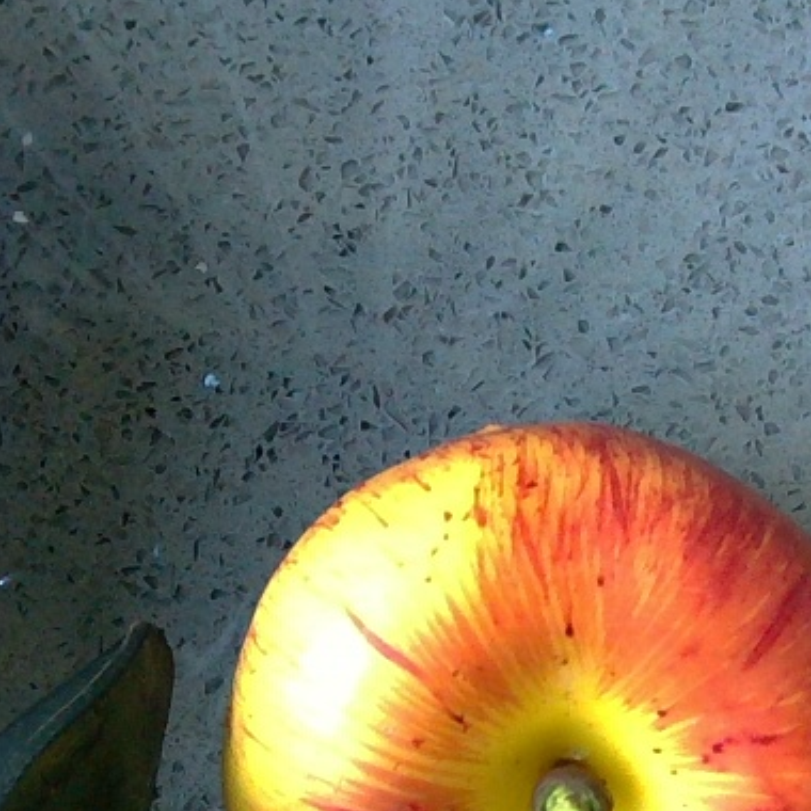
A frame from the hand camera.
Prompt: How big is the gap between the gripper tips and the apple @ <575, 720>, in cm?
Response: Roughly 2.8 centimeters.

